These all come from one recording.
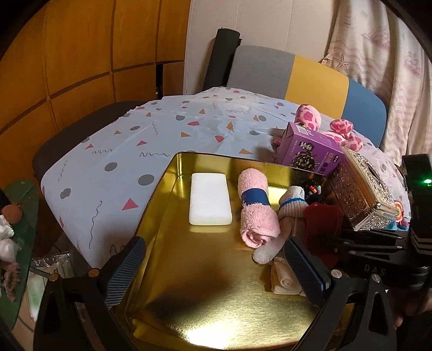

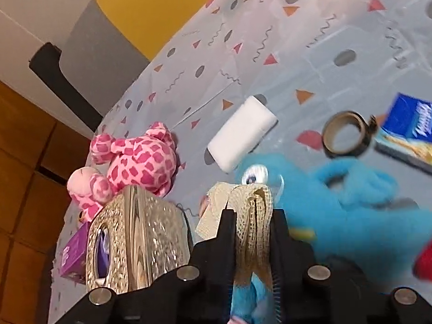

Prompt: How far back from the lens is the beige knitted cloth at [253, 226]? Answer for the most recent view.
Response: 11.4 centimeters

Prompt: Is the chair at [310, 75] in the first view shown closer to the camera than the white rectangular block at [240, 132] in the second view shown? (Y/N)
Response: N

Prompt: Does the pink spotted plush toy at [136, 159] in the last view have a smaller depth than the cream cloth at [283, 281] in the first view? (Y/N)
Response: N

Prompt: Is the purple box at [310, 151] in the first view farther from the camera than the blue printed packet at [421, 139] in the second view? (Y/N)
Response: Y

